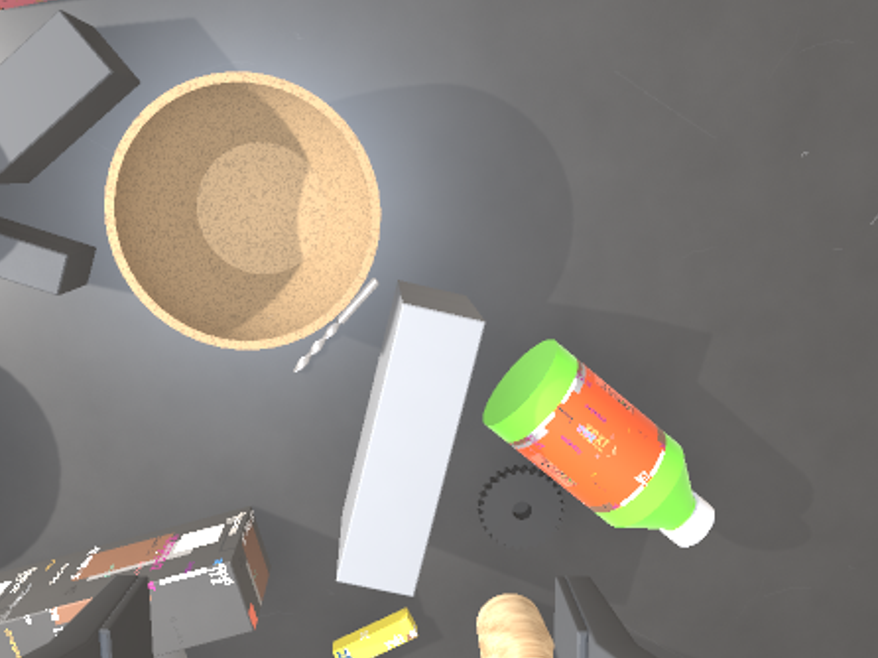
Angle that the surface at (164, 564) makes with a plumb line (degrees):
0
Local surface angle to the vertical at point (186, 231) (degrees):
29
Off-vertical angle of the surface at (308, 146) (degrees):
29
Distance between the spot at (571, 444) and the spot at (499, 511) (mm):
84
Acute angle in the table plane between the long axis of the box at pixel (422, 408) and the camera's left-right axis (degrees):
76
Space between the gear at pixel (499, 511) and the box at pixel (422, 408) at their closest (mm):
38
